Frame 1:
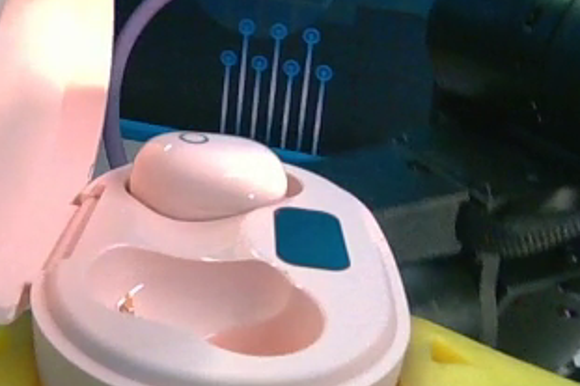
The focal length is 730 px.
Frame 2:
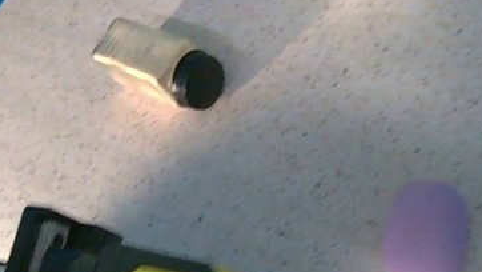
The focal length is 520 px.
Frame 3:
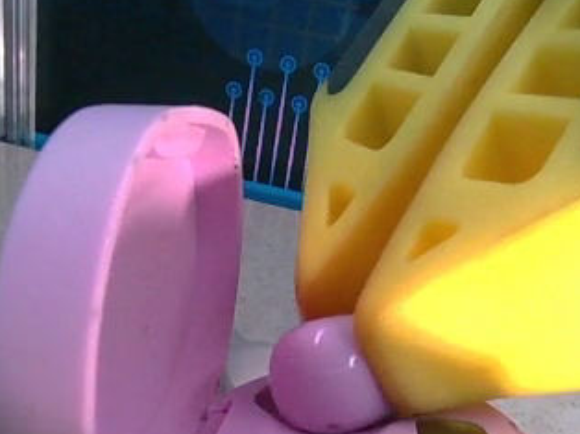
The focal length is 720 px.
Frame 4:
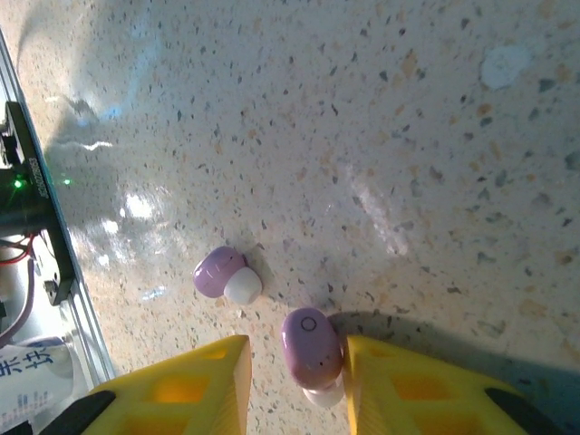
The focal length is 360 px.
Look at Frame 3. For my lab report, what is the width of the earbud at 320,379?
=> 1.2 cm
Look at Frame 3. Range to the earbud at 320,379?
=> Approximately 7.9 cm.
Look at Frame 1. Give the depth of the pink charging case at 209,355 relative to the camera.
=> Depth: 6.2 cm.
